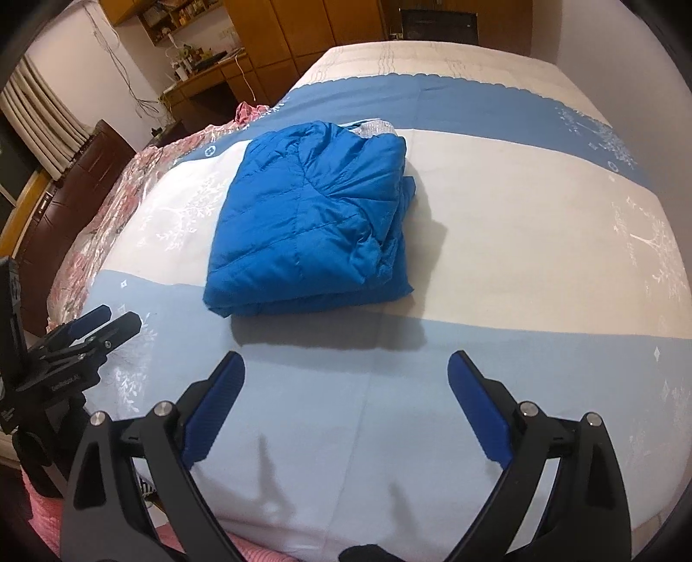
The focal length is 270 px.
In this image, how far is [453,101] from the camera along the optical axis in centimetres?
44.6

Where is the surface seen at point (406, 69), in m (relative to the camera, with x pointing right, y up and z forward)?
(0.162, 0.606, 0.551)

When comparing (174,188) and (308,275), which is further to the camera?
(174,188)

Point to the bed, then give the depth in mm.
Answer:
(518, 224), 304 mm

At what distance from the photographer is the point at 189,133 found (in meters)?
2.019

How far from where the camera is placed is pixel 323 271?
0.232 meters

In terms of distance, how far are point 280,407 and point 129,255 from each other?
525 mm

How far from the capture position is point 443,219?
330 millimetres

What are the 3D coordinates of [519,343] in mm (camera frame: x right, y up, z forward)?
(190, -63, 248)

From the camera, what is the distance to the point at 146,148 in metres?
1.662

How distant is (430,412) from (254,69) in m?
2.524

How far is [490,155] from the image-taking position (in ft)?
1.189

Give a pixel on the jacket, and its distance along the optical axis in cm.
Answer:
[311,220], 24.5 cm

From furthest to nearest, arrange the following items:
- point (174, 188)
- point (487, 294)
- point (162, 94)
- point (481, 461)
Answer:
point (162, 94)
point (174, 188)
point (487, 294)
point (481, 461)

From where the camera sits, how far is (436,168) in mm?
369

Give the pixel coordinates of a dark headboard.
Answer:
(73, 181)

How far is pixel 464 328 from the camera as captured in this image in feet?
0.885

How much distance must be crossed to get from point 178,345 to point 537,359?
0.480 meters

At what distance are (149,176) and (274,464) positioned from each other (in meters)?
1.906

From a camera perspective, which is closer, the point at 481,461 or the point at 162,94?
the point at 481,461
